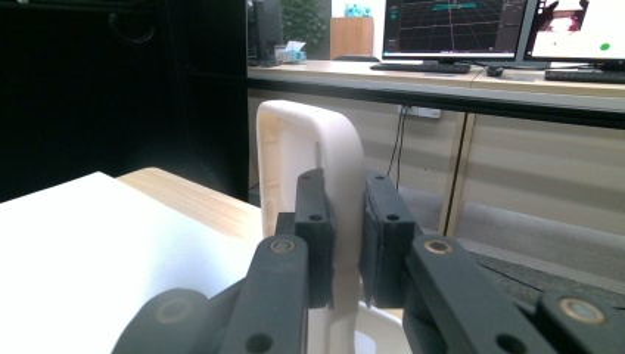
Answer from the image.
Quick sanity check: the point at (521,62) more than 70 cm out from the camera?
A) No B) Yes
B
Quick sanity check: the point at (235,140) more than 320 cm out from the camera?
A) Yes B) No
B
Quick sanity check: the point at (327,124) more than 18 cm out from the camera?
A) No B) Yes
A
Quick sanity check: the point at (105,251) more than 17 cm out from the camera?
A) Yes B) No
A
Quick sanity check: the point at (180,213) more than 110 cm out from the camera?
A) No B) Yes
A
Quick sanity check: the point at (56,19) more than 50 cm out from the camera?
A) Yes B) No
A
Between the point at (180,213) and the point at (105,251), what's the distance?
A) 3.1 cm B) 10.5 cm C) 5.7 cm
B
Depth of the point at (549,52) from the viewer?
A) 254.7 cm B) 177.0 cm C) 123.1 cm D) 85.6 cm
C
